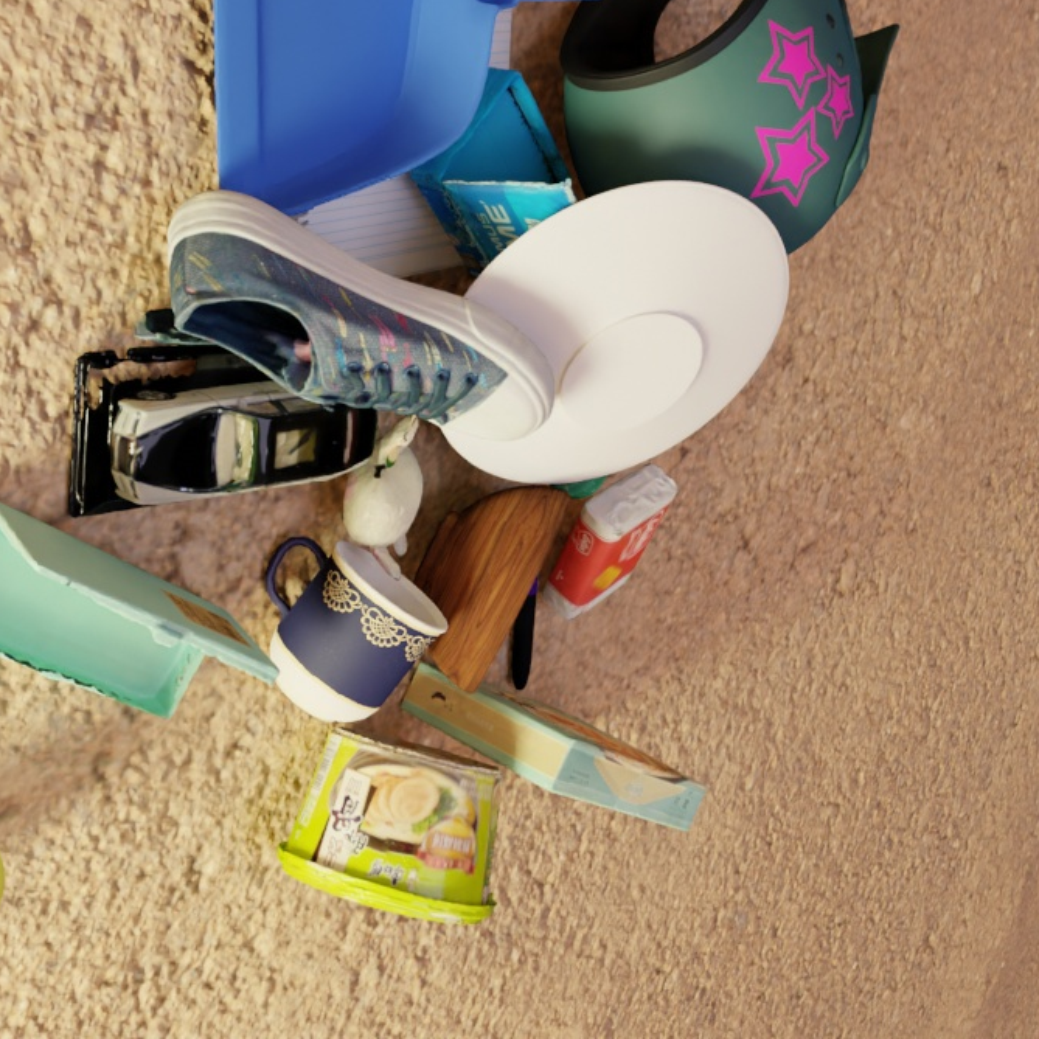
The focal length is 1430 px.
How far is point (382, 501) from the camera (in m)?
0.850
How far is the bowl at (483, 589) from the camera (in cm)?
94.1
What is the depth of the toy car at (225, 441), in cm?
78.8
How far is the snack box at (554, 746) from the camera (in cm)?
101.6
